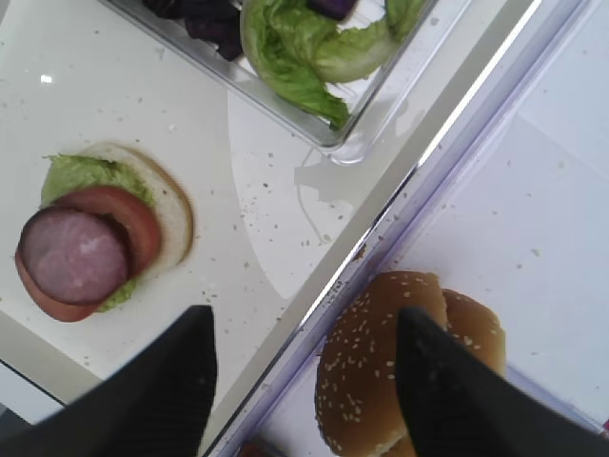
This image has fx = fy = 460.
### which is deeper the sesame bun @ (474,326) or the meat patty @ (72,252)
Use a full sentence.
Comparing how far the sesame bun @ (474,326) and the meat patty @ (72,252) are from the camera, the farther is the meat patty.

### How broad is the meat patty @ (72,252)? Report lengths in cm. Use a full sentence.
The meat patty @ (72,252) measures 5.9 cm across.

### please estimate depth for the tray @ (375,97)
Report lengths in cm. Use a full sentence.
The camera is separated from the tray @ (375,97) by 20.2 cm.

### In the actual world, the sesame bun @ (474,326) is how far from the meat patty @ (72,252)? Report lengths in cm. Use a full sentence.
From the sesame bun @ (474,326) to the meat patty @ (72,252) it is 20.6 cm.

